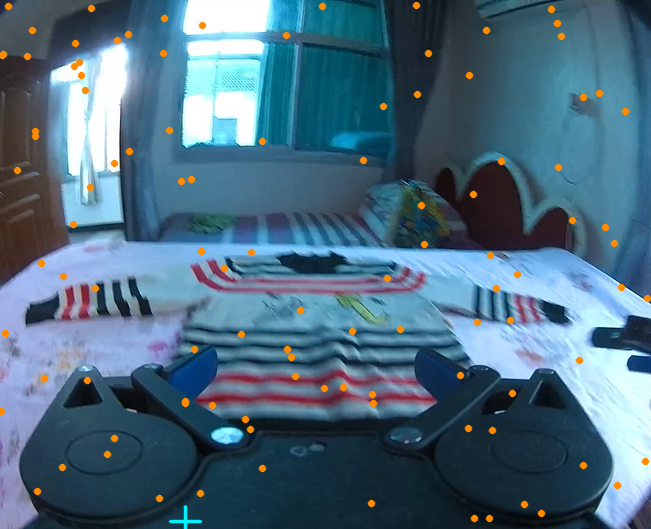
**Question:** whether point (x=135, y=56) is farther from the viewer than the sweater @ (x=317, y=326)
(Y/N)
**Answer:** Y

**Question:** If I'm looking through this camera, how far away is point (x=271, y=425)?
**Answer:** 27.5 centimetres

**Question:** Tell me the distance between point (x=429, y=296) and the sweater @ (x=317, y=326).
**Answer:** 25.1 centimetres

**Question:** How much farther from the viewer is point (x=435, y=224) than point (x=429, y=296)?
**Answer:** 99.5 centimetres

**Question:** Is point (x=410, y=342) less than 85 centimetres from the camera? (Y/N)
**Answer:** Y

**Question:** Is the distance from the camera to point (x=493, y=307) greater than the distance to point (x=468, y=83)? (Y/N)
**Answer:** N

